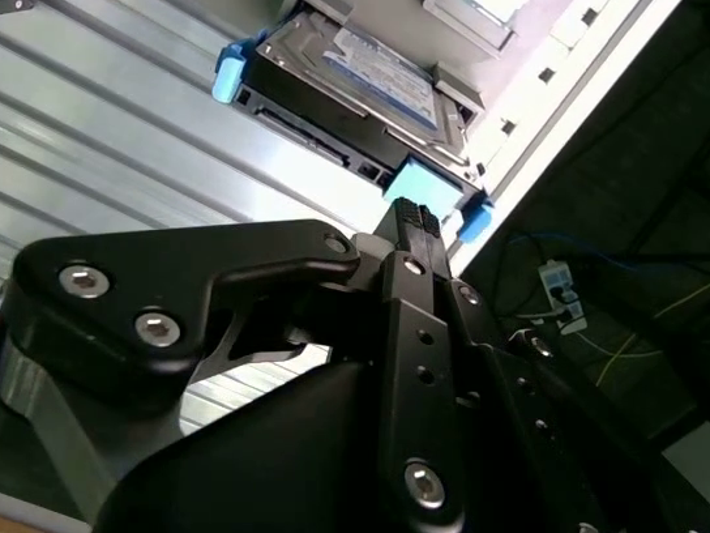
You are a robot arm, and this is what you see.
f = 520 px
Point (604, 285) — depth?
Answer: From the viewpoint of this photo, point (604, 285) is 1326 mm away.
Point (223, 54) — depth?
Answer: From the viewpoint of this photo, point (223, 54) is 179 mm away.
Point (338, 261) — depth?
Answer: From the viewpoint of this photo, point (338, 261) is 110 mm away.
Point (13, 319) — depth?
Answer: From the viewpoint of this photo, point (13, 319) is 72 mm away.
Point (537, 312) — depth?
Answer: From the viewpoint of this photo, point (537, 312) is 1394 mm away.
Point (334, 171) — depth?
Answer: From the viewpoint of this photo, point (334, 171) is 370 mm away.
